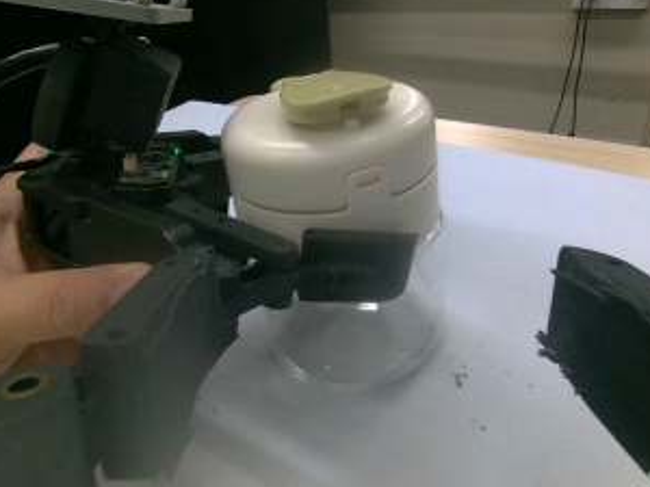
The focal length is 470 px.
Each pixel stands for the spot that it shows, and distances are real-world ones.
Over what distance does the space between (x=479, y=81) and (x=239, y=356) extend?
138.8 centimetres

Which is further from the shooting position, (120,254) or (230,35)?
(230,35)

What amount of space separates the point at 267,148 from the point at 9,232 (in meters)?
0.096

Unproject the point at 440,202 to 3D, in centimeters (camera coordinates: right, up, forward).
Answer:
(8.1, 2.9, 32.4)

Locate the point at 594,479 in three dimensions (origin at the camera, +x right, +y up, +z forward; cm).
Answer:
(9.4, -8.3, 16.0)

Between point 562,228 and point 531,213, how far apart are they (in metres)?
0.023

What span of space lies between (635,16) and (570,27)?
146 millimetres

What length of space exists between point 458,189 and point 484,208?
0.104ft

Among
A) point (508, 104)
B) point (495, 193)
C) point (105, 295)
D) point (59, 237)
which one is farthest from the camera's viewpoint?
point (508, 104)

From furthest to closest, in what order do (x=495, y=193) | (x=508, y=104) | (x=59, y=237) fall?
(x=508, y=104)
(x=495, y=193)
(x=59, y=237)

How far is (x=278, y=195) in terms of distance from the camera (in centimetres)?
15.0

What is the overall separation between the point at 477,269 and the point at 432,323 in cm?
5.0

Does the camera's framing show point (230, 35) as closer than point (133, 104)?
No

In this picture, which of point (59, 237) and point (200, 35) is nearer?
point (59, 237)

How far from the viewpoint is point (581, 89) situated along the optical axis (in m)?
1.274

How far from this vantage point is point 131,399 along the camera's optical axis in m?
0.067

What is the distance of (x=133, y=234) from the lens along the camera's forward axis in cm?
13.2

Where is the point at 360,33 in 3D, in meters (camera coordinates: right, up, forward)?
(0.117, 0.682, 1.522)

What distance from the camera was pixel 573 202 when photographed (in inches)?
11.96

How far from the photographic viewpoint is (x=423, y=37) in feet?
4.679

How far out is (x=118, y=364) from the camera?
0.066 m

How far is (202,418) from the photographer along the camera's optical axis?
0.671 ft

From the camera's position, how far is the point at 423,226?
0.539 feet
